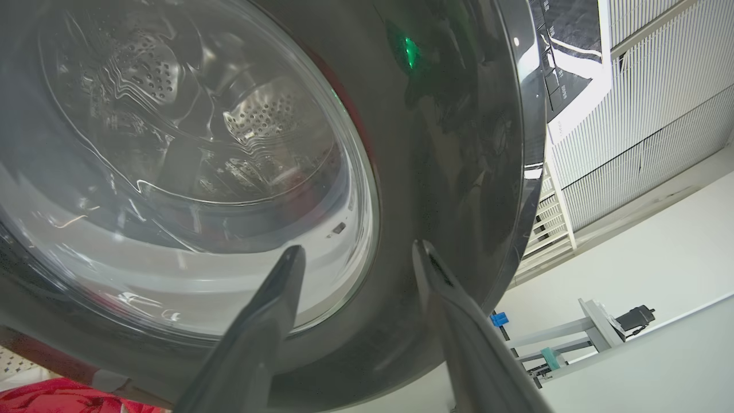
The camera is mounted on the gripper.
Operator: The plain white wall at pixel (x=642, y=246) is how far from the camera? In m, please. Answer in JSON.
Robot: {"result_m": 1.59}
Operator: Which one is farther, camera-wise: the point at (x=617, y=300) or the point at (x=643, y=33)? Answer in JSON.
Robot: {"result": "point at (x=617, y=300)"}
Operator: Given the point at (x=555, y=108) and the point at (x=612, y=213), return the one farther from the camera. Answer in JSON.
Robot: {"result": "point at (x=612, y=213)"}
